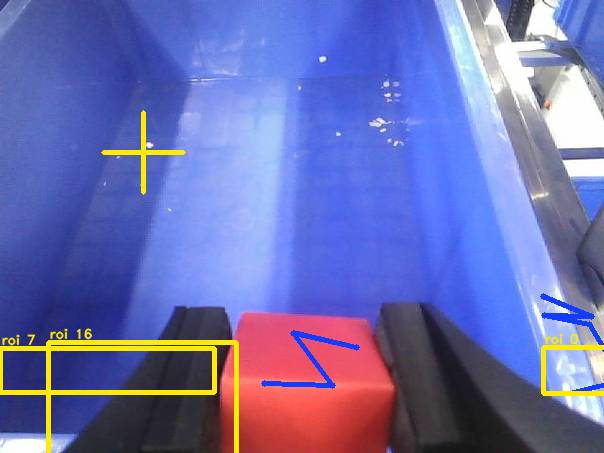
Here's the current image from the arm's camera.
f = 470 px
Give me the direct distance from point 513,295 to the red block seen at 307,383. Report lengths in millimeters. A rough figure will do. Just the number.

149

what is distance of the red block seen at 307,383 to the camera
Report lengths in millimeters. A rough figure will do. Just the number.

88

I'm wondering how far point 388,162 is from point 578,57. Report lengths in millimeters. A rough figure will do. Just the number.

711

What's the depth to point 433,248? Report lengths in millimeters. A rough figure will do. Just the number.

366

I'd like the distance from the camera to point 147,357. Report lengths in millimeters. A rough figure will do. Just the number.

92

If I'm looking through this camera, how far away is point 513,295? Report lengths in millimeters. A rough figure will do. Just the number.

206

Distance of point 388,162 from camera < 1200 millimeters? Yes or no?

yes

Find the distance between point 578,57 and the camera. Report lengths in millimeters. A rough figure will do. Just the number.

950

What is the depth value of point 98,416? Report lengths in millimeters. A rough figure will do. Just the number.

76

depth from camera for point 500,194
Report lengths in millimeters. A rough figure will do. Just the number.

231

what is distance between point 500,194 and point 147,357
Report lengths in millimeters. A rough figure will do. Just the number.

193

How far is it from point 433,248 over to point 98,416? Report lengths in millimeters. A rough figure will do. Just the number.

320

